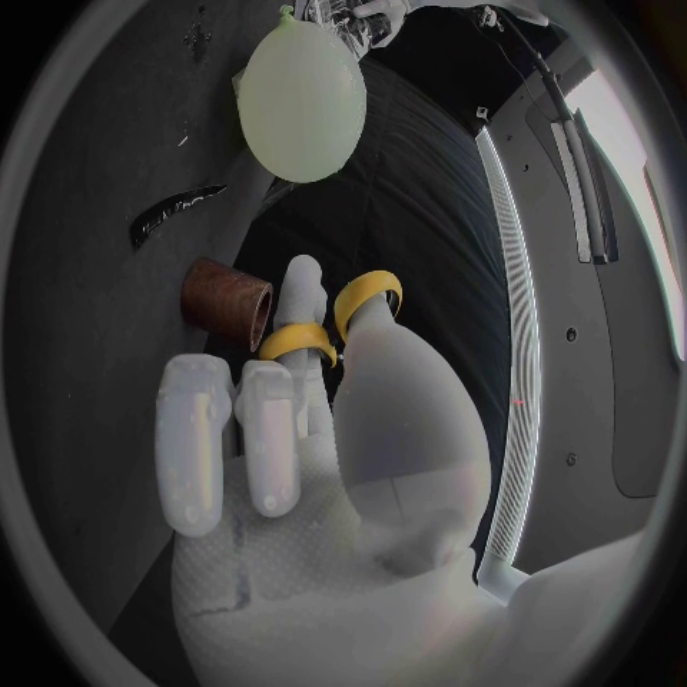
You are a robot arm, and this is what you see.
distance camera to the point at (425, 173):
1.08 meters.
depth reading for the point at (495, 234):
1.32 meters.
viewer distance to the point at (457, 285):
1.00 meters.
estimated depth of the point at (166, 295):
0.17 meters.
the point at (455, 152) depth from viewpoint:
1.36 meters.
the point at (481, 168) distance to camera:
1.55 meters.
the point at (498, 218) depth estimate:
1.37 meters.
